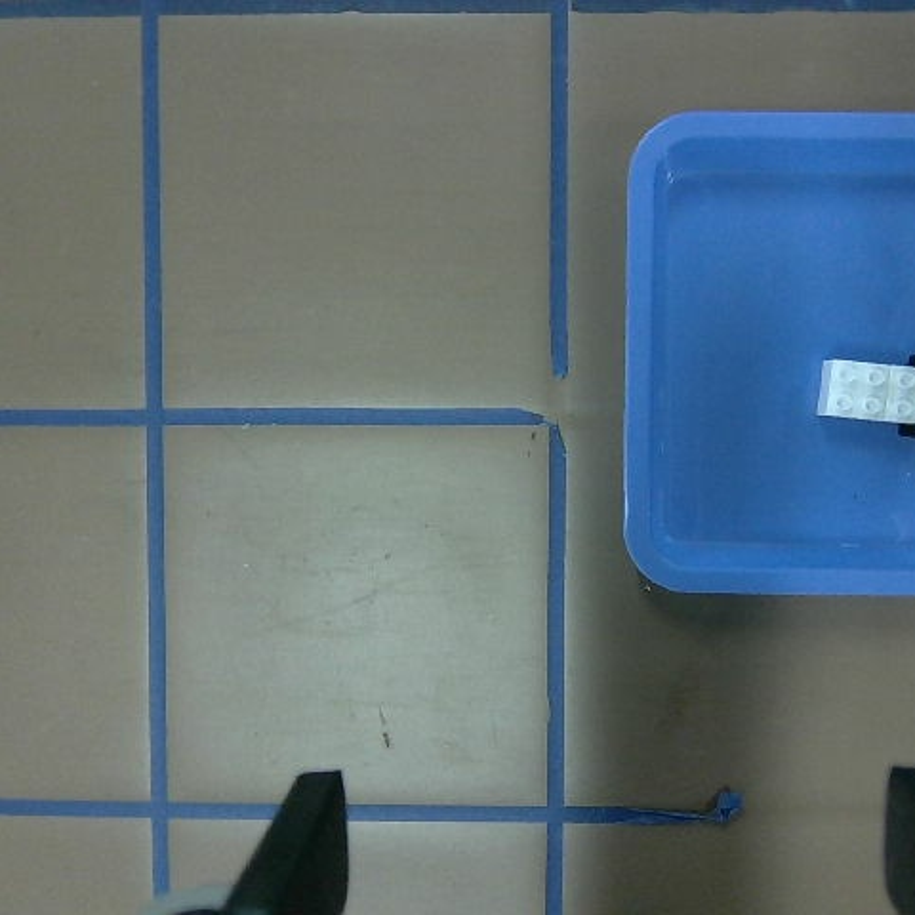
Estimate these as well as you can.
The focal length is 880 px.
[request] fingertips to the block, forward component along the gripper's pointing direction only?
[reply] approx. 35cm
[request] how much left or right till im lined up with the block
[reply] right 17cm
